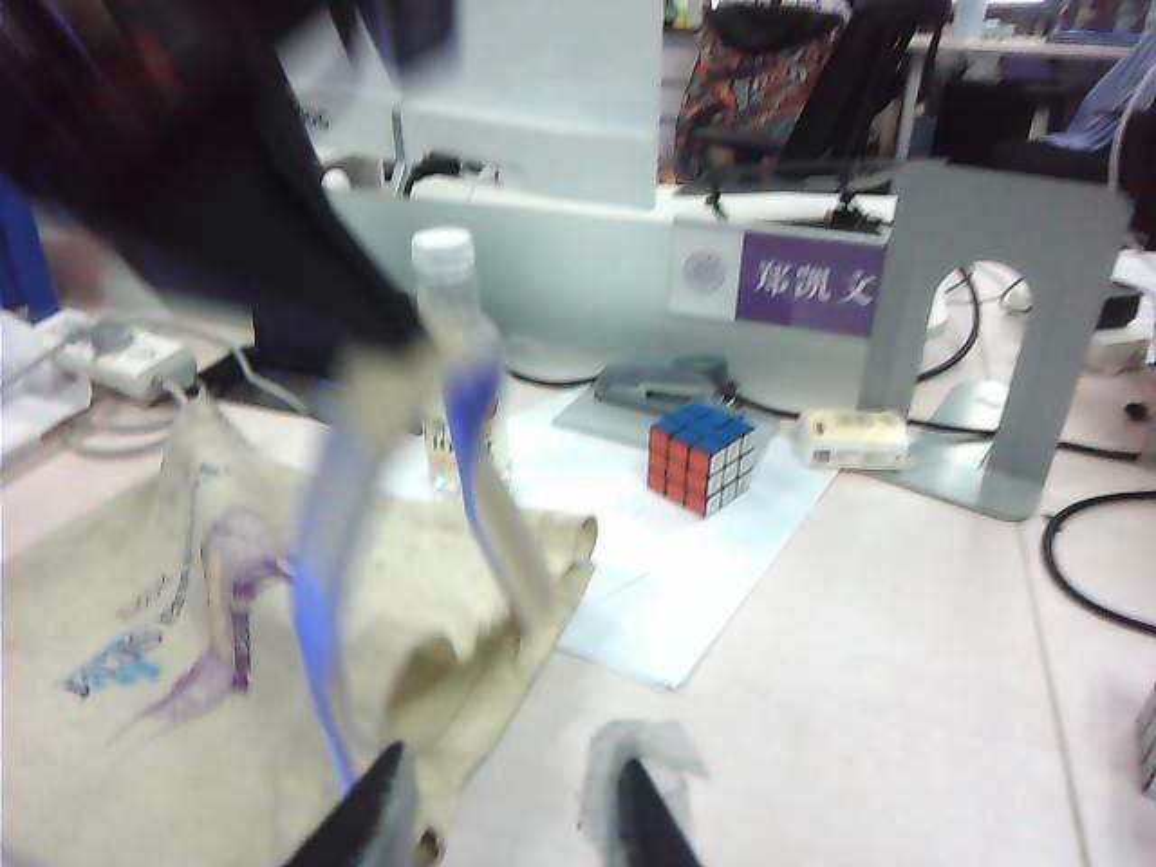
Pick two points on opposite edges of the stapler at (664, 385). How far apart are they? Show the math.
Physical size ≈ 12.4 cm
Endpoints: (594, 391), (728, 381)
Apparent size = √((728 − 594)² + (391 − 381)²) = 134 px
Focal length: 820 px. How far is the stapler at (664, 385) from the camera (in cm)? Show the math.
Distance from the camera = focal length × physical size ÷ apparent size = 820 × 12.4 ÷ 134 = 75.9 cm
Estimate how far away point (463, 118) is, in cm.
88.2
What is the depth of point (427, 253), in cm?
54.2
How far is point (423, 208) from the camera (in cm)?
77.3
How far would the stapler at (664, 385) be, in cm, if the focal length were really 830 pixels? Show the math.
Distance from the camera = focal length × physical size ÷ apparent size = 830 × 12.4 ÷ 134 = 76.8 cm
